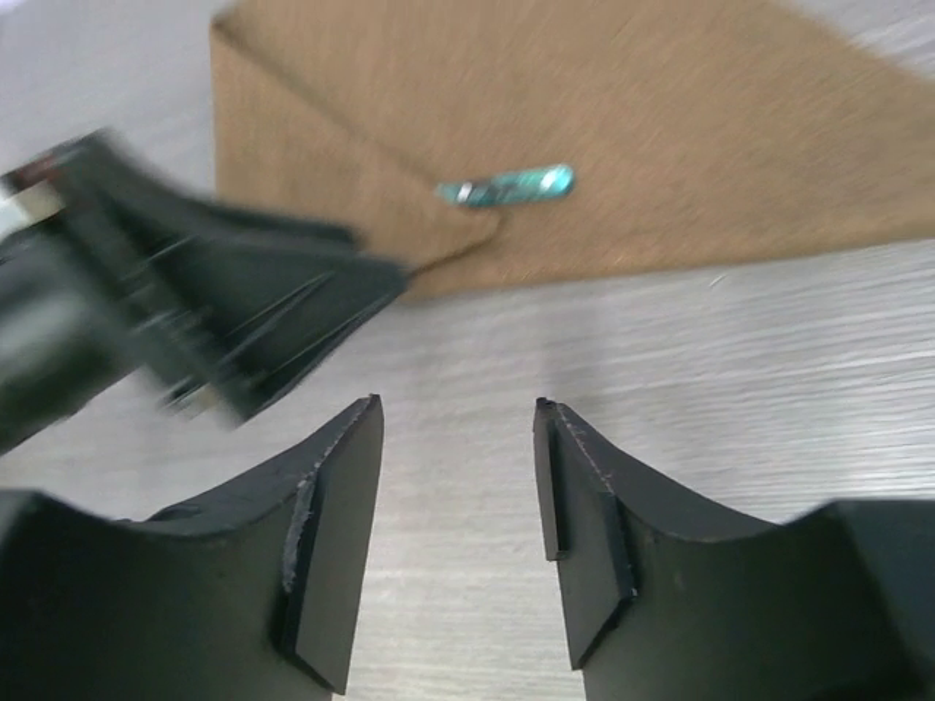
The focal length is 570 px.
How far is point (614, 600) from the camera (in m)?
0.079
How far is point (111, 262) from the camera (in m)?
0.170
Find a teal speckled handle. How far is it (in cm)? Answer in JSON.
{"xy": [541, 183], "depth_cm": 29.0}
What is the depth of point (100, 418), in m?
0.413
